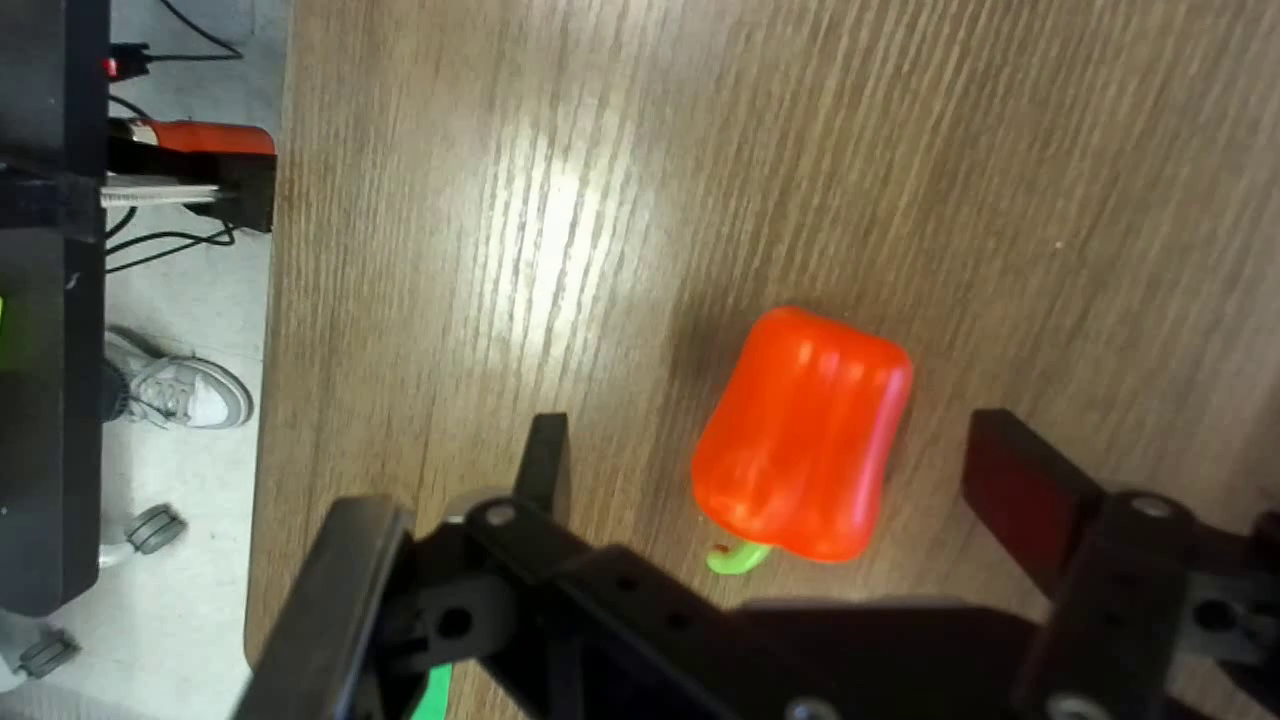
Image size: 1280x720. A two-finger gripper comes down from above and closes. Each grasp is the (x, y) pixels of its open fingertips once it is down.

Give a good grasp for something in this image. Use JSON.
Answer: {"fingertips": [[677, 371], [922, 447]]}

